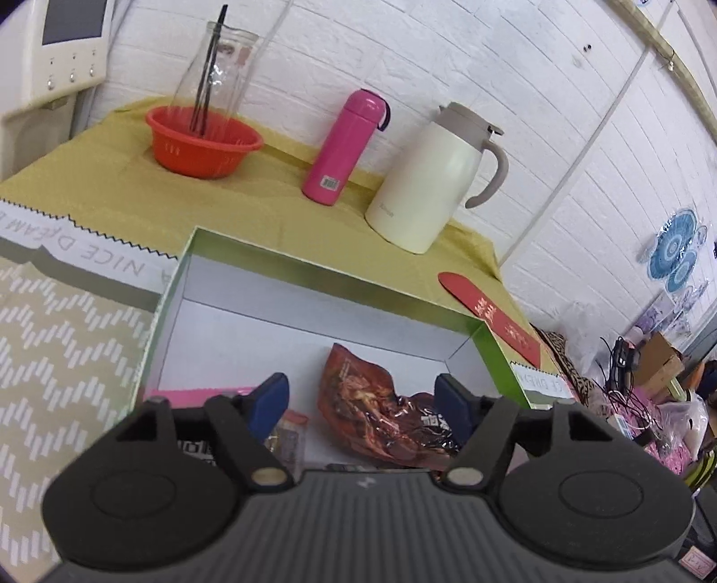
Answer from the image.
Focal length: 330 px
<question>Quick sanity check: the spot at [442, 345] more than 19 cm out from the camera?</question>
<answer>yes</answer>
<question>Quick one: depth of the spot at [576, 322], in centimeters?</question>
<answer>91.2 cm</answer>
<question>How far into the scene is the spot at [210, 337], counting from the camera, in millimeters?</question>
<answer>228 mm</answer>
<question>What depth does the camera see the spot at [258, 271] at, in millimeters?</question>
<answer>235 mm</answer>
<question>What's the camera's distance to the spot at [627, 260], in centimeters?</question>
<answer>84.0 cm</answer>
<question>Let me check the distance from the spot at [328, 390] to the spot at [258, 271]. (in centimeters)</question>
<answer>9.9 cm</answer>
